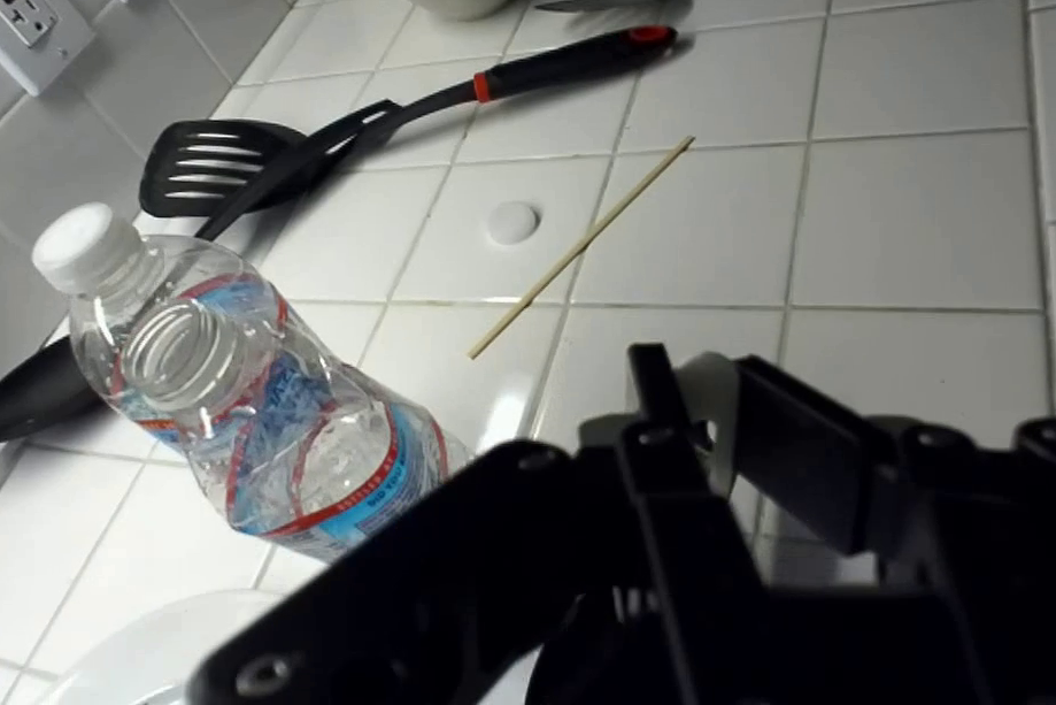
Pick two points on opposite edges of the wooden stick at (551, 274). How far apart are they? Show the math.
Physical span ≈ 17.9 cm
Edges: (469, 357), (690, 137)
Apparent span = √((690 - 469)² + (357 - 137)²) = 312 px
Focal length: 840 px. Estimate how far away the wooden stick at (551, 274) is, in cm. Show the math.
Depth = focal length × physical span / apparent span = 840 × 17.9 / 312 = 48.2 cm
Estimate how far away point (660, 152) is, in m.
0.487
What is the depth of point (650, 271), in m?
0.431
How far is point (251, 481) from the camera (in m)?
0.225
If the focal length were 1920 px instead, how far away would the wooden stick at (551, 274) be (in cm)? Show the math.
Depth = focal length × physical span / apparent span = 1920 × 17.9 / 312 = 110.2 cm
